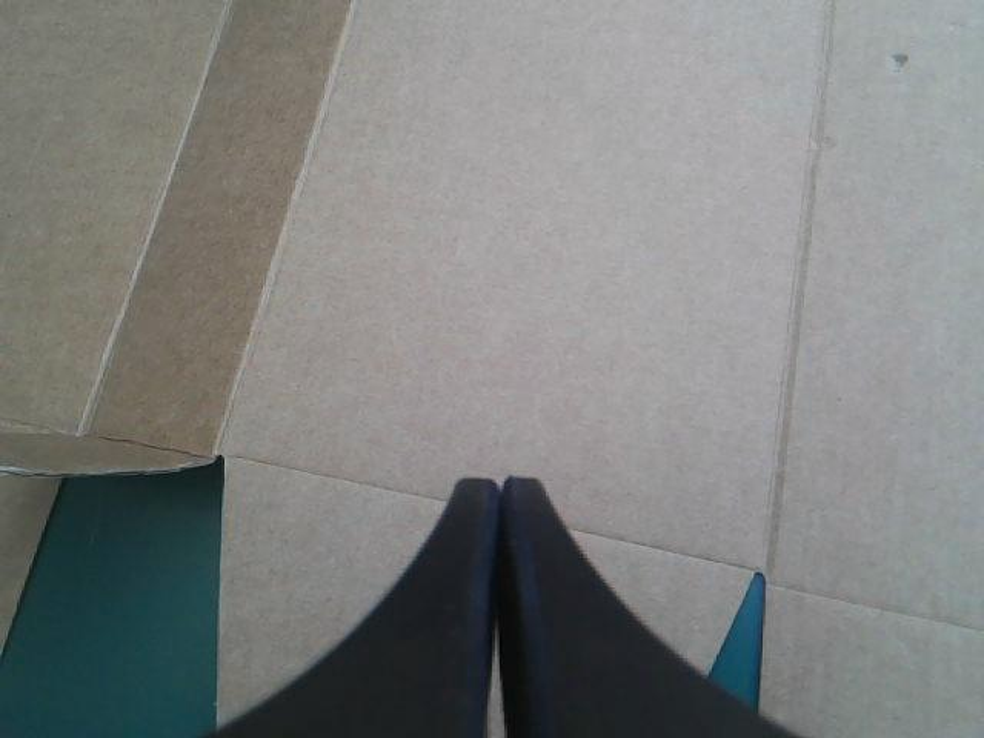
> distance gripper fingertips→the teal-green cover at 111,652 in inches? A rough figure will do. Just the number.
8
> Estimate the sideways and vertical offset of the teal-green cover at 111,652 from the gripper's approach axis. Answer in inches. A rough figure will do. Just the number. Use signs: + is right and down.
-5, 5
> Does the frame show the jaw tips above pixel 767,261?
no
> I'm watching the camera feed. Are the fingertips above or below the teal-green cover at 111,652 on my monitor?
above
